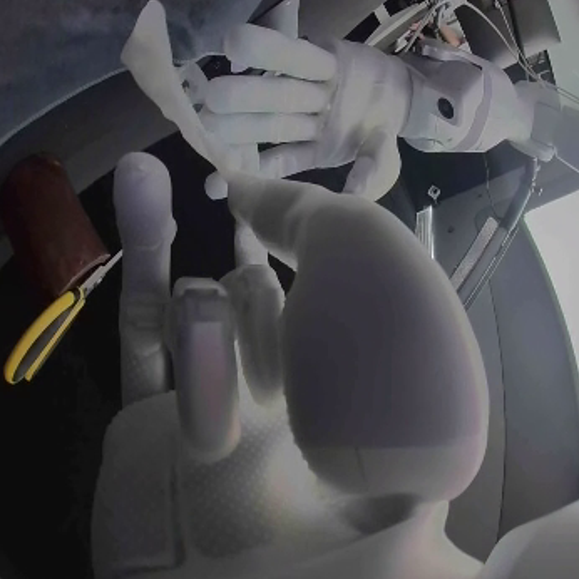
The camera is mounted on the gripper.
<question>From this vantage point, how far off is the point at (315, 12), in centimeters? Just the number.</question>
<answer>28</answer>
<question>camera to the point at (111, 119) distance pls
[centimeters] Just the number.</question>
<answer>18</answer>
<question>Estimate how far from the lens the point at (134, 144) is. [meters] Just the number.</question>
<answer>0.27</answer>
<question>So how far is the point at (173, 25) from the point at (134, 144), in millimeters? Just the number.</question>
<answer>186</answer>
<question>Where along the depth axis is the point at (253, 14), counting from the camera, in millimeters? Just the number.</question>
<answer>201</answer>
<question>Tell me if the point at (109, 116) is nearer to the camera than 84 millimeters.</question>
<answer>no</answer>
